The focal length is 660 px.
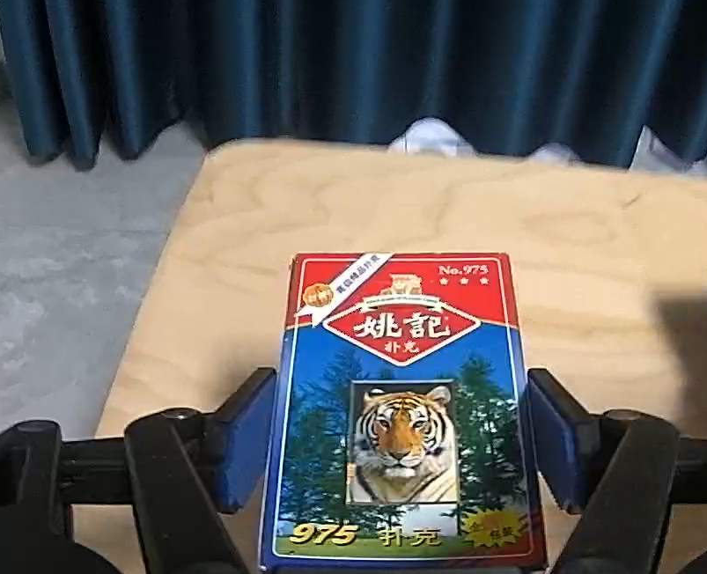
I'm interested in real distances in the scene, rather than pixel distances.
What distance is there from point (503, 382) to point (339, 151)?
0.263 metres

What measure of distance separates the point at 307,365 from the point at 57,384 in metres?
0.672

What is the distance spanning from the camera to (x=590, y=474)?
98mm

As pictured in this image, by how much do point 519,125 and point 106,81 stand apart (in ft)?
2.125

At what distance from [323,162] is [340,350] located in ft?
0.784

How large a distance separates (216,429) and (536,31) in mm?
884

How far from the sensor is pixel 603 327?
0.285 meters

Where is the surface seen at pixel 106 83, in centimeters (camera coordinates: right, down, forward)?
(-39.2, -31.0, 94.1)

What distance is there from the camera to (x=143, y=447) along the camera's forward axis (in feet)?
0.300

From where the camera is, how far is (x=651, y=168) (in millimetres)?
1019

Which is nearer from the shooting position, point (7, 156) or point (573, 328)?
point (573, 328)

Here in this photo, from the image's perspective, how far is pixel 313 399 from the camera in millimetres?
141

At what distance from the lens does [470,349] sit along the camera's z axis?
0.147m

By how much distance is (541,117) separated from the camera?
973mm

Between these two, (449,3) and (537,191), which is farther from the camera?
(449,3)

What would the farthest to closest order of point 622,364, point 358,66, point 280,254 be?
point 358,66 > point 280,254 > point 622,364

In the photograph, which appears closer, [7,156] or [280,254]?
[280,254]

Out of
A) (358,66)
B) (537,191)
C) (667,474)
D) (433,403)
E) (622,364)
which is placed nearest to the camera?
(667,474)

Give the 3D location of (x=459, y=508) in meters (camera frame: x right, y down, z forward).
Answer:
(0.020, 0.044, 0.123)

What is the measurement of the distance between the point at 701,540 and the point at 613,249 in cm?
16.8

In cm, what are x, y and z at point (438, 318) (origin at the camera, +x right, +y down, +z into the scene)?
(2.0, 0.7, 15.3)

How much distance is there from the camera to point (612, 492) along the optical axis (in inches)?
3.02

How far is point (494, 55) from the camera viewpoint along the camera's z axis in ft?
2.974
